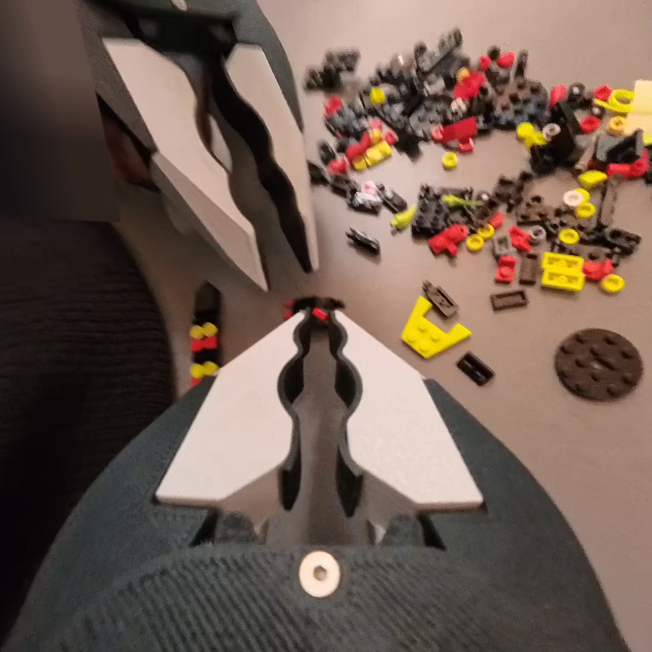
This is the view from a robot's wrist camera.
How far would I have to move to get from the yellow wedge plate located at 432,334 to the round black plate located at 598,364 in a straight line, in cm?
7.1
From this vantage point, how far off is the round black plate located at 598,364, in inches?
5.9
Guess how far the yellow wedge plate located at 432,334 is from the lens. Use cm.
17.0
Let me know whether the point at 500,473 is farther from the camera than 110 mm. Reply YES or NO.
NO
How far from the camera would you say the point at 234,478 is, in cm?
6.6
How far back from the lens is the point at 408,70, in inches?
9.1
